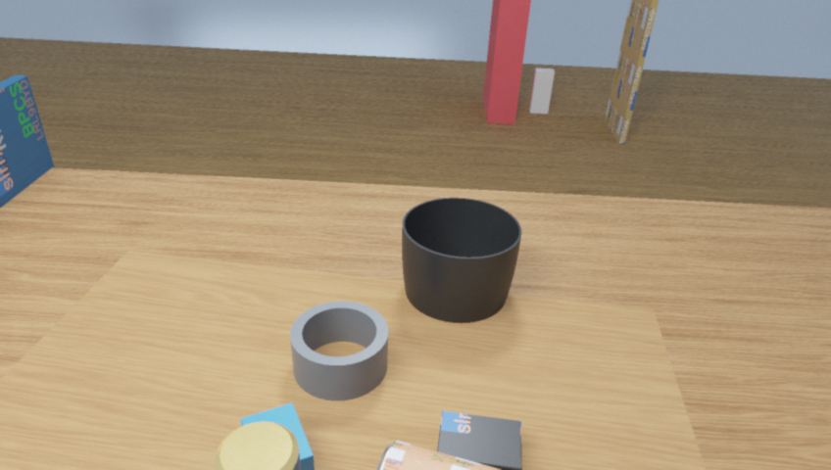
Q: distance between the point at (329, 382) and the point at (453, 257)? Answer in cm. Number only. 18.5
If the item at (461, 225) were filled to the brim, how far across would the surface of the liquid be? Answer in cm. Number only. 13.5
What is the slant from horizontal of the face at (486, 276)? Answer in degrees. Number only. 89
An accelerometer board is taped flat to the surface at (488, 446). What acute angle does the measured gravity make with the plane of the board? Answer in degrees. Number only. 90
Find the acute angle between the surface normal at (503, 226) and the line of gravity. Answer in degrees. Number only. 89
